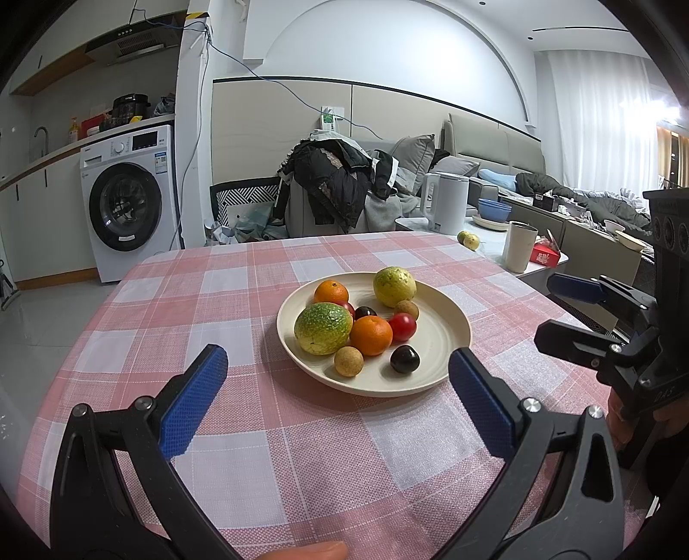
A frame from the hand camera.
> In a depth image where larger numbers mean farther from the camera, which would have the larger value, the rough-skinned green fruit at <324, 325> or the pale yellow fruit at <472, 241>?
the pale yellow fruit
> Gust hitting the pale yellow fruit at <472, 241> on its centre-facing side: would it move right or left in the photo?
right
> If the rough-skinned green fruit at <324, 325> and the pale yellow fruit at <472, 241> were packed in a box in reverse order from how the photo shows them, which side would the rough-skinned green fruit at <324, 325> be on, right or left?
right
> First claim: the rough-skinned green fruit at <324, 325> is nearer the camera than the pale yellow fruit at <472, 241>. Second claim: the pale yellow fruit at <472, 241> is nearer the camera than the rough-skinned green fruit at <324, 325>. Which is true, the first claim or the second claim?
the first claim
